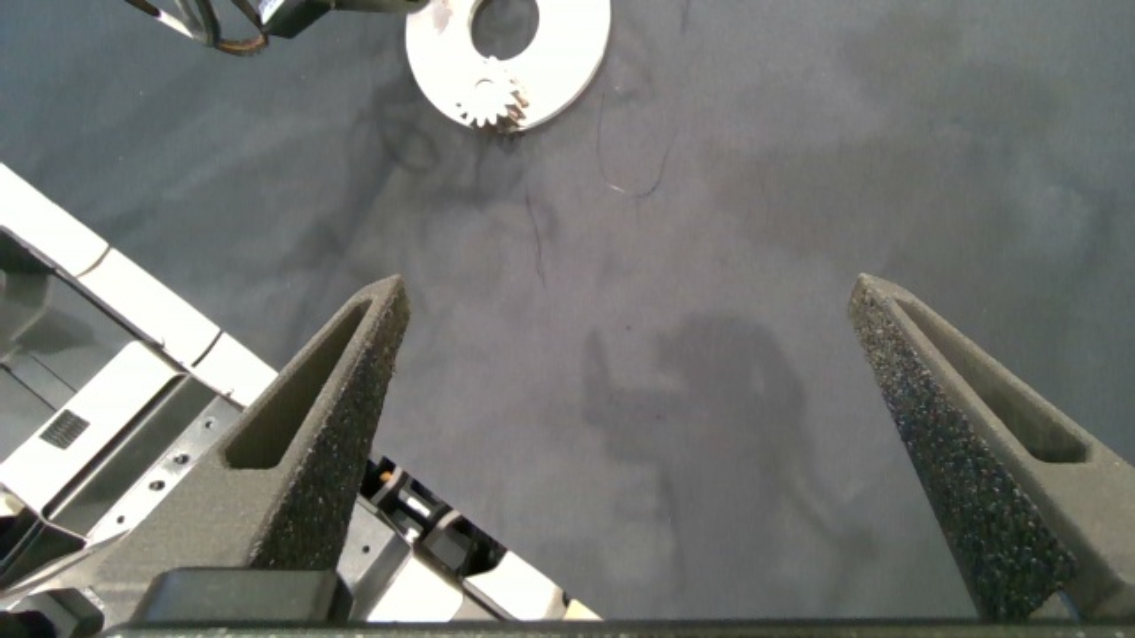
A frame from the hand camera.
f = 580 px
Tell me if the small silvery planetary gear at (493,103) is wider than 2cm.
yep
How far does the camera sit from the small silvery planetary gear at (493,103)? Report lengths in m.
Approximately 0.357m.
